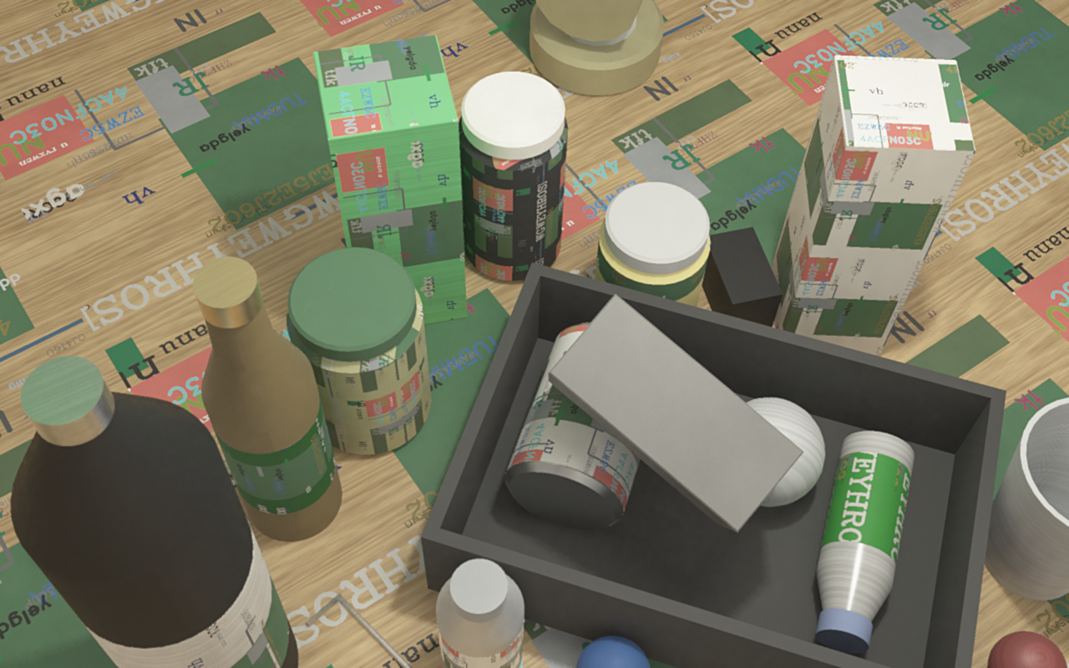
Between the point at (108, 446) and the block at (674, 415), the one more in the foreground is the point at (108, 446).
The jar at (362, 346) sits 69.3 cm from the camera.
The distance from the camera to the bottle at (265, 408) is 63.8 cm.
Of the two, the point at (964, 457) and the point at (320, 139), the farther is the point at (320, 139).
Ranking the point at (282, 331) and the point at (1048, 552) by depth, the farther comes out as the point at (282, 331).
